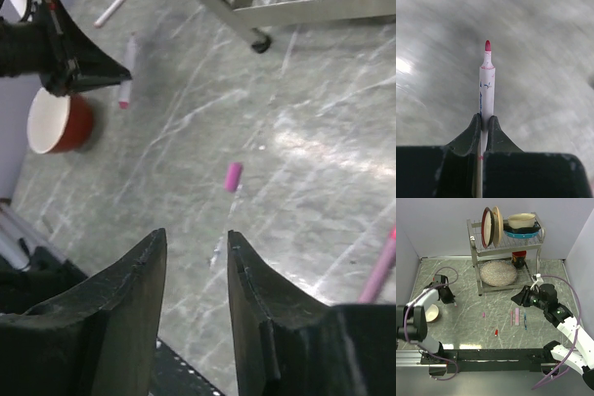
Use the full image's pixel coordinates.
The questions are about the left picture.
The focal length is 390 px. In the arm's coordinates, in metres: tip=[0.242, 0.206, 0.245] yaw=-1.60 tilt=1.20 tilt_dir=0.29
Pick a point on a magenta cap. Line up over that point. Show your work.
Magenta cap: at (233, 176)
Spot straight below the gripper: (376, 259)
Error right in the image ~ -0.141 m
Error up in the image ~ 0.093 m
Image right, in the arm's axes = (cos(yaw), sin(yaw)) = (cos(-1.60), sin(-1.60)) = (-0.029, -1.000)
Image up, in the arm's axes = (-sin(yaw), cos(yaw)) = (1.000, -0.029)
Move = error right * image right + error up * image up = -0.141 * (-0.029, -1.000) + 0.093 * (1.000, -0.029) = (0.097, 0.138) m
Goal = tip + move = (0.242, 0.206) + (0.097, 0.138) = (0.339, 0.344) m
Length of the move = sqrt(0.097**2 + 0.138**2) = 0.169 m
Lined up before the move (within 0.02 m)? 0.169 >= 0.02, so no
